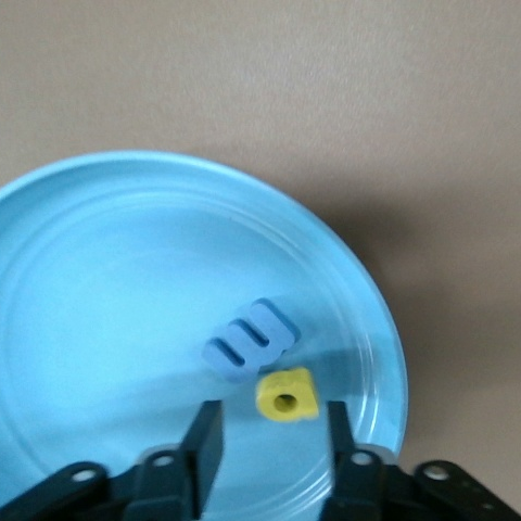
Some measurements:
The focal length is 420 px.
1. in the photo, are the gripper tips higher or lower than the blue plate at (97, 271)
Lower.
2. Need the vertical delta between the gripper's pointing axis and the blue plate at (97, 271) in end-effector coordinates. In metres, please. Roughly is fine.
0.06 m up.
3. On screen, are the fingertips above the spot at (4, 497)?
Yes.
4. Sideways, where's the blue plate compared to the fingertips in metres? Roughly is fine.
0.07 m left.
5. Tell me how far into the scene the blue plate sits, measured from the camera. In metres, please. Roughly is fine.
0.17 m.
